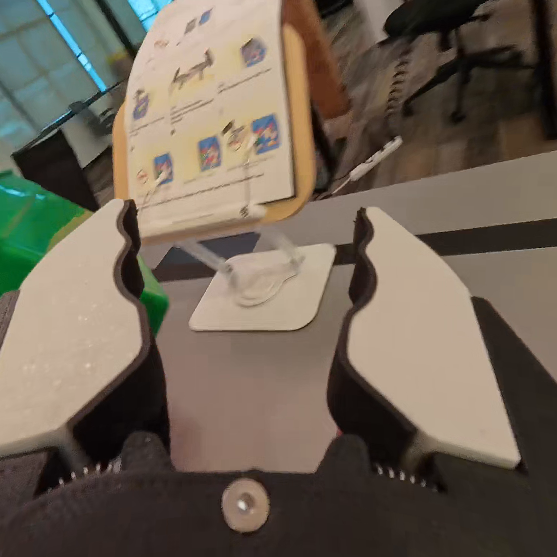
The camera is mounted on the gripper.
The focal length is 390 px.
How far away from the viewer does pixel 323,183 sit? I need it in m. 2.177 m
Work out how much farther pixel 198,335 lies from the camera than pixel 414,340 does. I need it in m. 0.530 m
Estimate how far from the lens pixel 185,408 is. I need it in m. 0.520 m
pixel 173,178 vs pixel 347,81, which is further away pixel 347,81
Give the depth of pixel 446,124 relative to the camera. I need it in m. 2.088 m
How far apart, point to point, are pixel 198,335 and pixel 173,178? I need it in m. 0.243 m
